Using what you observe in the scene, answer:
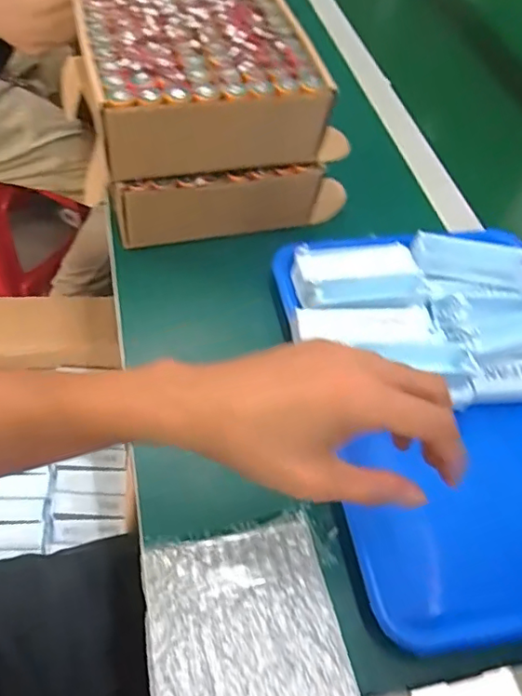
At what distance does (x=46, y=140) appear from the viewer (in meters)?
0.921

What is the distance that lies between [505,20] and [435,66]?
0.265 m

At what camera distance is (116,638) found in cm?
55.8

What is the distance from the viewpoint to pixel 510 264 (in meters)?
0.499

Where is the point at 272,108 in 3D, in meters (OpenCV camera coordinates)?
(0.008, -0.196, 0.444)

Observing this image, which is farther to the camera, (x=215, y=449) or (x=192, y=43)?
(x=192, y=43)

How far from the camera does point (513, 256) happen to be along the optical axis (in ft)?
1.635

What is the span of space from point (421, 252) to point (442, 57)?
1.852 meters

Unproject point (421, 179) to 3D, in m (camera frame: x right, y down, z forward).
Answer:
(0.489, -0.527, 1.745)

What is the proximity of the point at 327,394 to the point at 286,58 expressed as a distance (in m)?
0.326

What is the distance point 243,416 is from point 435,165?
1659 mm

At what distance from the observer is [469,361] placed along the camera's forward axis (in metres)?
0.436

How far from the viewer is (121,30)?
0.461 m

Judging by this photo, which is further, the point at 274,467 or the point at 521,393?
the point at 521,393

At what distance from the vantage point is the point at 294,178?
19.85 inches

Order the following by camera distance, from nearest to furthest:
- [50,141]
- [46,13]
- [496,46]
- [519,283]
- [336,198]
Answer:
[519,283], [336,198], [46,13], [50,141], [496,46]

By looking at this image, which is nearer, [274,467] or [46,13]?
[274,467]

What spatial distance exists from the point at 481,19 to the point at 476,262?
1.778 metres

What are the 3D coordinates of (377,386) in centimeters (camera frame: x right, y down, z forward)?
(5.7, 1.9, 28.3)

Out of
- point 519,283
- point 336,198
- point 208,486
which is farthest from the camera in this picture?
point 336,198

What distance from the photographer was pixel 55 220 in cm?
156.1

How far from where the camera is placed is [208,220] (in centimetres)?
51.5

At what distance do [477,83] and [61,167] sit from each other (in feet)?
5.723
